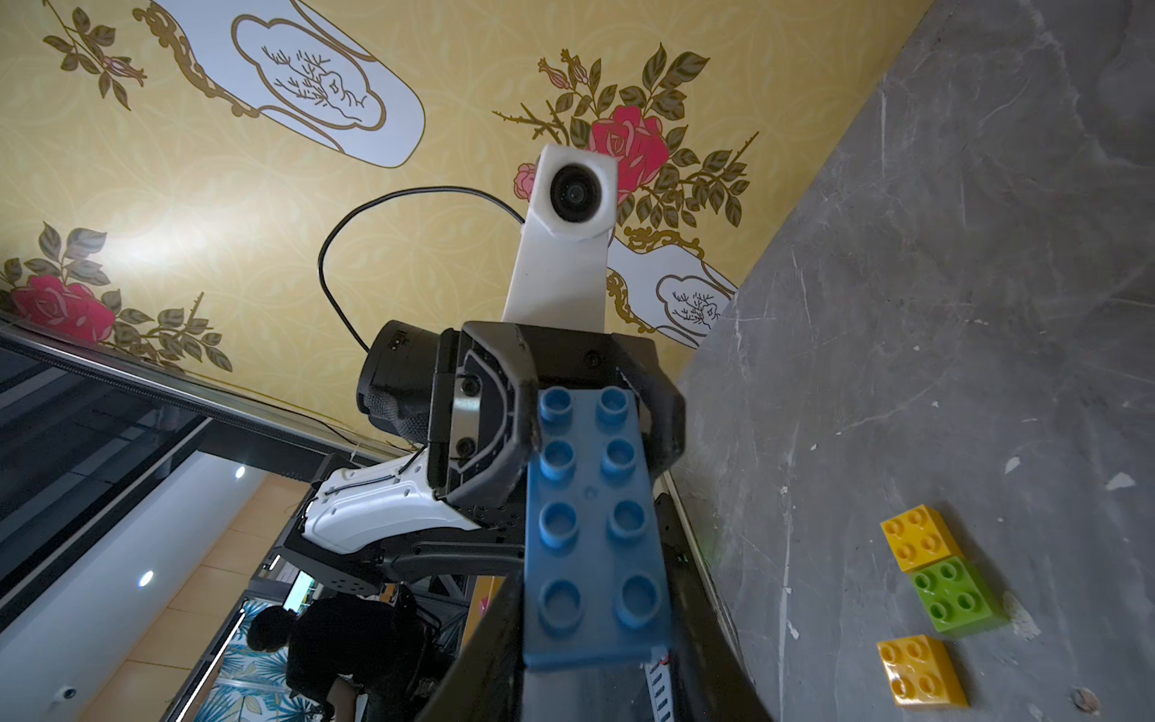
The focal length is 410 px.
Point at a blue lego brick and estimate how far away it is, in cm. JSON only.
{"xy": [595, 570], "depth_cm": 8.7}
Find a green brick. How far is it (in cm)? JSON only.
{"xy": [964, 610], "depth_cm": 23.1}
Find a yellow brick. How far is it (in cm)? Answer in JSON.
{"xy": [920, 670], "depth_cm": 24.0}
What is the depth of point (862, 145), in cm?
48.1
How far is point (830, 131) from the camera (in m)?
0.56
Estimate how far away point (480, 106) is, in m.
0.52
